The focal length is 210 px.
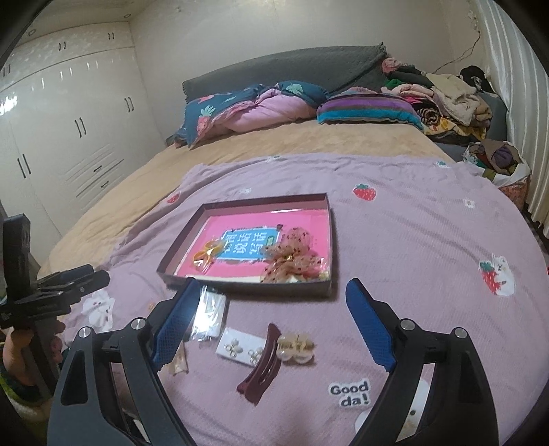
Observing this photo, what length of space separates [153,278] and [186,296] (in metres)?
0.35

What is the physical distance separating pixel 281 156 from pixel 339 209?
1.186ft

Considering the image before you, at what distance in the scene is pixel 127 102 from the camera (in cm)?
183.6

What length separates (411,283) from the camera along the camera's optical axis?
0.25m

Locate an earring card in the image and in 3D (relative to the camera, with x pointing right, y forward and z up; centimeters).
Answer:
(240,349), at (-4.0, 23.0, -15.6)

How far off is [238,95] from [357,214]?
1233 mm

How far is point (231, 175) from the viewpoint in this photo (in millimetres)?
671

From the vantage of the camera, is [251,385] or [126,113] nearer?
[251,385]

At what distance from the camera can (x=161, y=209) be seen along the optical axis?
568mm

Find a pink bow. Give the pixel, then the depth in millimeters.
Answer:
(292, 262), 313 millimeters

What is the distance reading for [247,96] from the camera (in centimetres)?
119.3

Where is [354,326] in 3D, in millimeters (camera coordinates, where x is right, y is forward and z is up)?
(105, 233, -128)

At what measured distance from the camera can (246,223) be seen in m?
0.46

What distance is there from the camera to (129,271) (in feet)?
1.32

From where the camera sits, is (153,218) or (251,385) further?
(153,218)

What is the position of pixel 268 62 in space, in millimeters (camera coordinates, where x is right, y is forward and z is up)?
(-40, 1589, 1569)

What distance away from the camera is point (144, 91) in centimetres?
205.0

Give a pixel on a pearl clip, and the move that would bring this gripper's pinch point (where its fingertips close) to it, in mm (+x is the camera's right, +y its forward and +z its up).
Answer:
(296, 348), offset (26, 84, -106)

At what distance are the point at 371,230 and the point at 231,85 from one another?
210.1cm

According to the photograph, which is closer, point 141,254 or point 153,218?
point 141,254

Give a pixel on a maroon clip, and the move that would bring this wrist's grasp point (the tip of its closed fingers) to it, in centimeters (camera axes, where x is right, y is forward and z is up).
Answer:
(263, 365), offset (-1.2, 7.5, -12.5)
